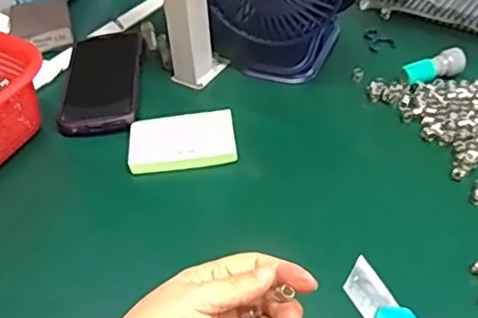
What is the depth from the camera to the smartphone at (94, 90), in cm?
59.3
